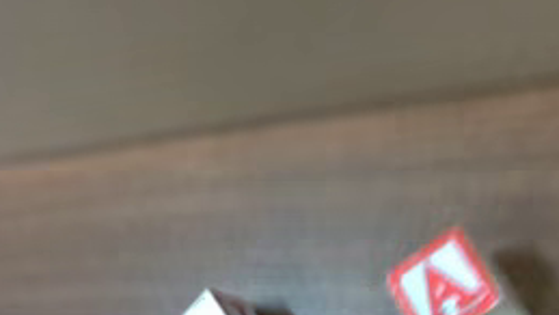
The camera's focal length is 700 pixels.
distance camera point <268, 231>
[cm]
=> 31 cm
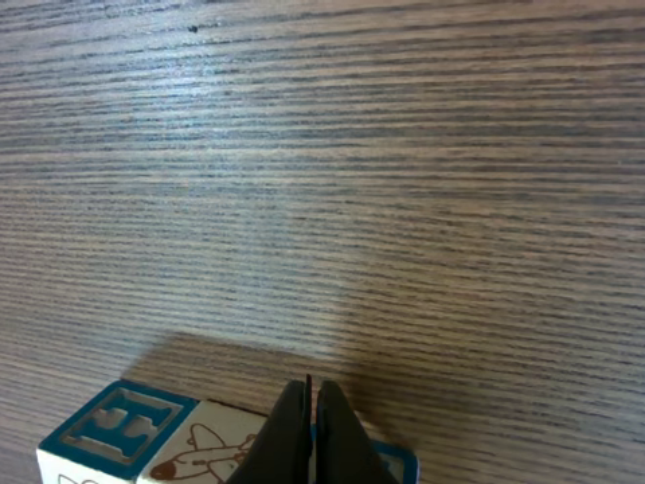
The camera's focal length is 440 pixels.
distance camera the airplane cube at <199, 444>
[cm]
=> 11 cm
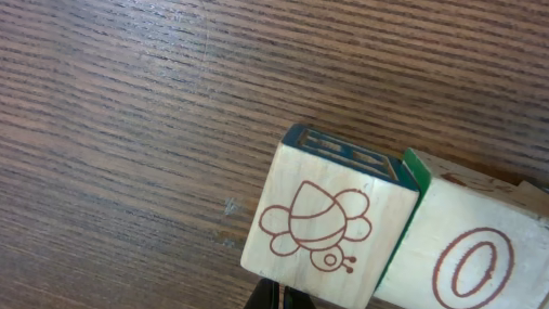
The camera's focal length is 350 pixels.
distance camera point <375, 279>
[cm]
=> 7 cm
